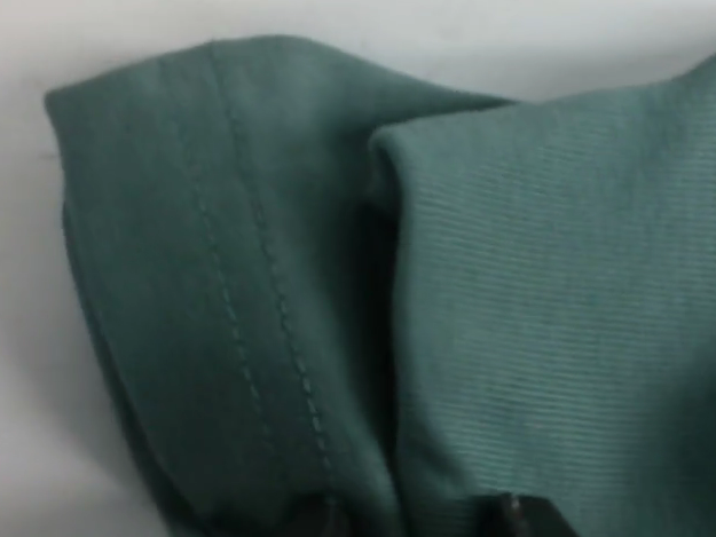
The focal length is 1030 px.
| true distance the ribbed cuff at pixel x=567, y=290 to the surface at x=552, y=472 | 2.2 cm. |
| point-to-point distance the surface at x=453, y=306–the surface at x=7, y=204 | 5.6 cm. |
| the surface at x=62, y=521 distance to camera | 11.6 cm. |
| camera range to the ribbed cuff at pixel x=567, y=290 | 12.1 cm. |
